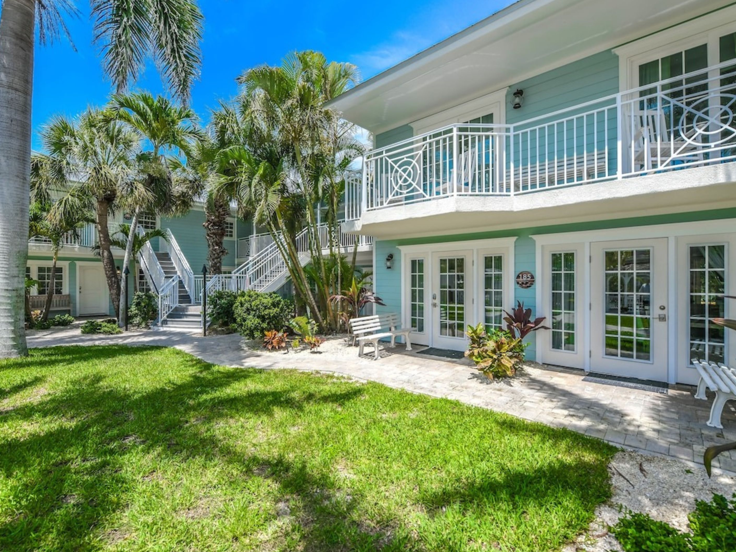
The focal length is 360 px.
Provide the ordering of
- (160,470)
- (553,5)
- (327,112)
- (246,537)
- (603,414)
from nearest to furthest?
(246,537) → (160,470) → (603,414) → (553,5) → (327,112)

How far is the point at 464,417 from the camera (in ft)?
14.5

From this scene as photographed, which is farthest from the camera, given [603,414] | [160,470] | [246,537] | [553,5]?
[553,5]

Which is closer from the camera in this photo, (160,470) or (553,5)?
(160,470)

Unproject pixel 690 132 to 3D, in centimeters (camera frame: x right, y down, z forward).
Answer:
(440, -196, 490)

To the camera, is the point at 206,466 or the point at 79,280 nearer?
the point at 206,466

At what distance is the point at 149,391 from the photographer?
5468mm

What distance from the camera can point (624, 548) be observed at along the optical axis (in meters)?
2.28

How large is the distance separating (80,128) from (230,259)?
29.6 ft

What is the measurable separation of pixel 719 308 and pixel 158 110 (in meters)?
14.8

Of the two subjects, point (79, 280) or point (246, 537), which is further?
point (79, 280)

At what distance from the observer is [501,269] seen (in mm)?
7691

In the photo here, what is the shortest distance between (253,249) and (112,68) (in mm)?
9353

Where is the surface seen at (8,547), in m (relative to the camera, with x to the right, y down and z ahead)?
(-2.35, 1.77, 2.33)

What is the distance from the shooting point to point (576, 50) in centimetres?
661

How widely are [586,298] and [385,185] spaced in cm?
464

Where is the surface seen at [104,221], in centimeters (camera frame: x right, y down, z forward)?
(-901, -188, 1223)

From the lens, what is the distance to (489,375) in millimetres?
6030

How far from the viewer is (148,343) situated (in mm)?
9953

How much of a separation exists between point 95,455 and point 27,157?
708 cm

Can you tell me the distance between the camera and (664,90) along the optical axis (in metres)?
6.01

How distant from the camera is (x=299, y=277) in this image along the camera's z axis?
10.5m

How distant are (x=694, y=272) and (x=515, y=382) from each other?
10.6 ft
